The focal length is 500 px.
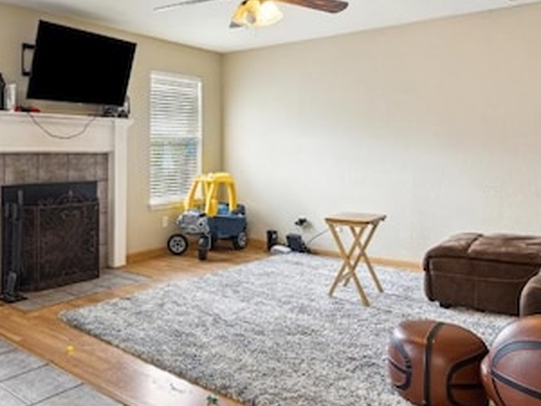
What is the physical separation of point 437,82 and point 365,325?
2748 millimetres

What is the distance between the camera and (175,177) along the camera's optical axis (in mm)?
6087

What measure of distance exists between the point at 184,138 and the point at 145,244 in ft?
4.79

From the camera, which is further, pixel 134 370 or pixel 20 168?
pixel 20 168

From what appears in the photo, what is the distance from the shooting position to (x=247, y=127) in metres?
6.54

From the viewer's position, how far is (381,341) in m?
3.51

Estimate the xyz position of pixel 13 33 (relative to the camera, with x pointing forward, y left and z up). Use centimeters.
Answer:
(395, 228, 150)

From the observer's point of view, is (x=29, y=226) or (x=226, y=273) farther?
(x=226, y=273)

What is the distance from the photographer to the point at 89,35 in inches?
165

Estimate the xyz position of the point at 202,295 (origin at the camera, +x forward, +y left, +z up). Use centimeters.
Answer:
(429, 61, -76)

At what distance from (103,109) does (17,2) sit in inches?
51.9

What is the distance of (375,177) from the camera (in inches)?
226

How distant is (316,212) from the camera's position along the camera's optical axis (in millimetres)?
6141

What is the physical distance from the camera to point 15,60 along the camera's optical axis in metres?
4.01

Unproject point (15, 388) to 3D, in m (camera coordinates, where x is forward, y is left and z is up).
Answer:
(2.51, 1.34, -0.97)

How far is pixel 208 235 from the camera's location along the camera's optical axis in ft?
18.5

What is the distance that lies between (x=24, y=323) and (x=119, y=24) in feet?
10.00

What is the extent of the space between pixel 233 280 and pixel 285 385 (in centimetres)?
205

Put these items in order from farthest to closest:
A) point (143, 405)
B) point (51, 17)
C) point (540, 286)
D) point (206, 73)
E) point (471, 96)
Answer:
point (206, 73) > point (471, 96) > point (51, 17) > point (540, 286) > point (143, 405)

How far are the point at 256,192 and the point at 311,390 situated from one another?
395cm

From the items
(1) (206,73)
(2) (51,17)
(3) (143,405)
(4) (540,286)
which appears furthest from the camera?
(1) (206,73)

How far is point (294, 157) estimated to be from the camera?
6222mm

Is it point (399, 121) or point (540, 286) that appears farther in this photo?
point (399, 121)
